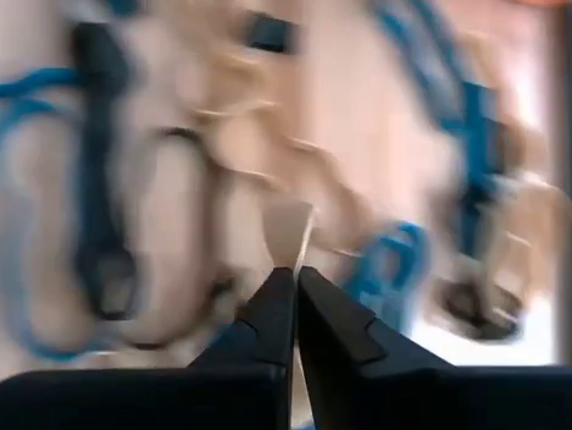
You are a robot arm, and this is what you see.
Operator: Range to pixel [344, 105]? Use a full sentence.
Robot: Pixel [344, 105] lies at roughly 33.4 cm from the camera.
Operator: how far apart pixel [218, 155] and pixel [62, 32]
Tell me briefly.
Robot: Straight-line distance, pixel [218, 155] to pixel [62, 32]: 12.4 cm.
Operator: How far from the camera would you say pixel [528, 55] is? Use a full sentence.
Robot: The distance from the camera to pixel [528, 55] is 44.7 cm.
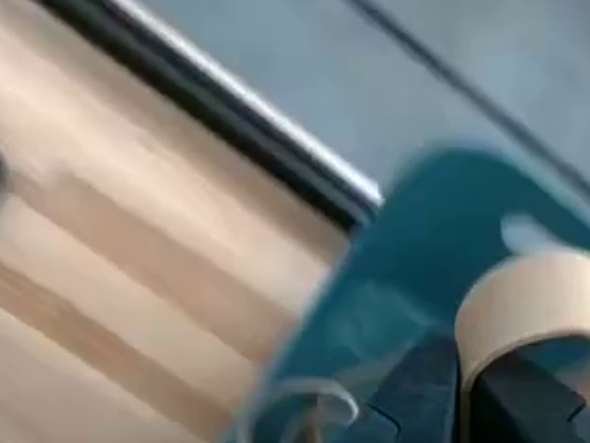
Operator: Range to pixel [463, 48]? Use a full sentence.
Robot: Pixel [463, 48] lies at roughly 198.6 cm from the camera.
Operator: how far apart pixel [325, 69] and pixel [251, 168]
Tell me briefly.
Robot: Straight-line distance, pixel [325, 69] to pixel [251, 168]: 140.6 cm.
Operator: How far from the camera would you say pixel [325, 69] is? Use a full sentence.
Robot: The distance from the camera to pixel [325, 69] is 171.5 cm.
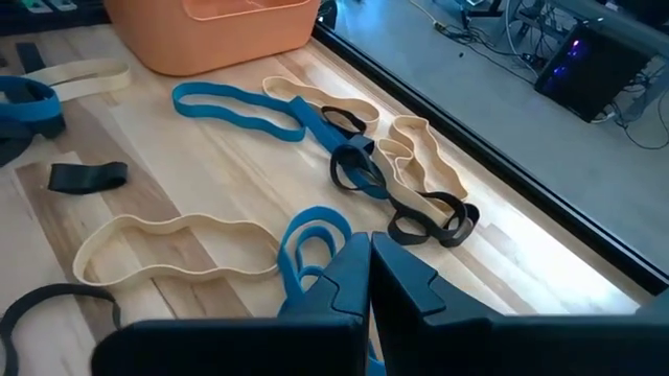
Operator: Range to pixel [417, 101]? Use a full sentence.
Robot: Pixel [417, 101] lies at roughly 45.1 cm from the camera.
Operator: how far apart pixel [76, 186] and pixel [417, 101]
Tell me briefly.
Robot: Straight-line distance, pixel [76, 186] to pixel [417, 101]: 38.2 cm.
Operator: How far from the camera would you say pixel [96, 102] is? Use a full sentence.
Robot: The distance from the camera to pixel [96, 102] is 35.6 cm.
